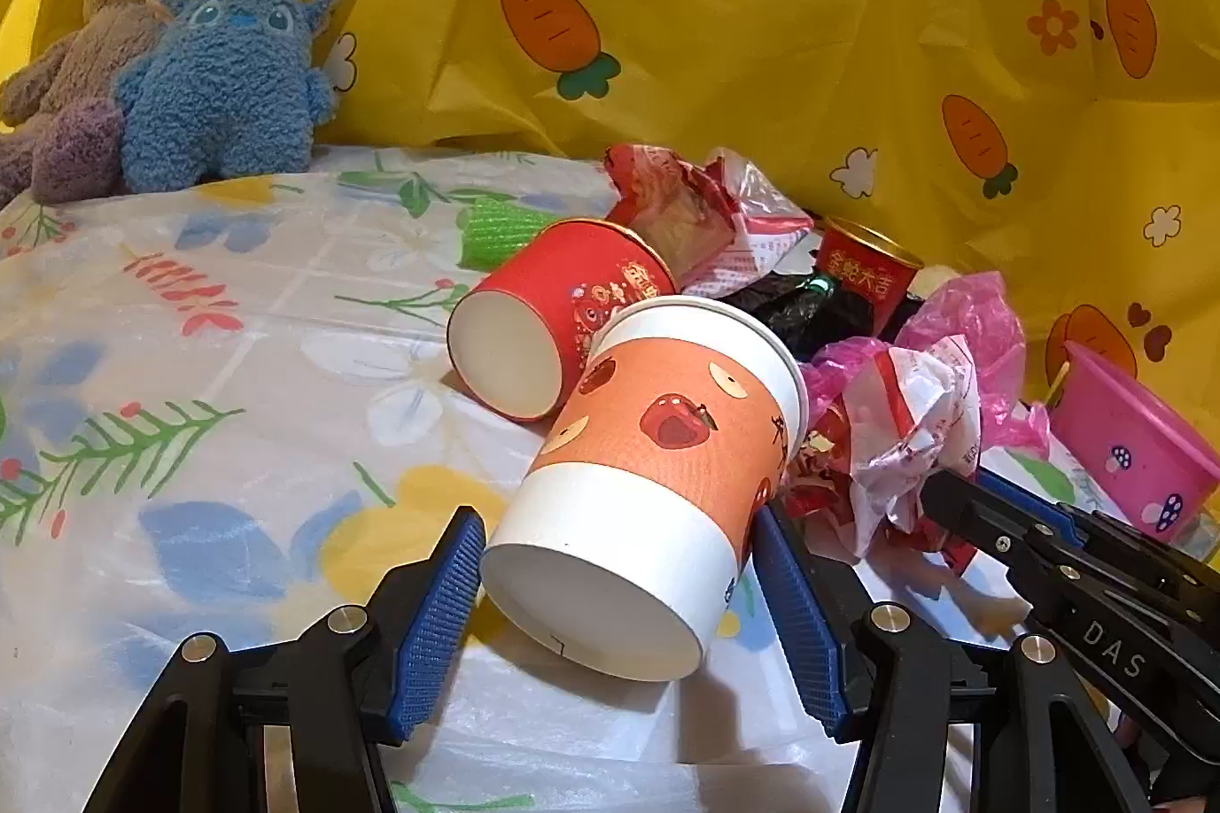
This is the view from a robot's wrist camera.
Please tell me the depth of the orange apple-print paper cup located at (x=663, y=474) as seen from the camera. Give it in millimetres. About 105 millimetres.
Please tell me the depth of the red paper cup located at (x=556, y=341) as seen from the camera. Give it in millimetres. About 178 millimetres.
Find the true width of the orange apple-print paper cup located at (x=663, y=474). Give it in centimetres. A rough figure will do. About 5 centimetres.
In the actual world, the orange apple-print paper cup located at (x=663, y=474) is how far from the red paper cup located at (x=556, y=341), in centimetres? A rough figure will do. About 8 centimetres.
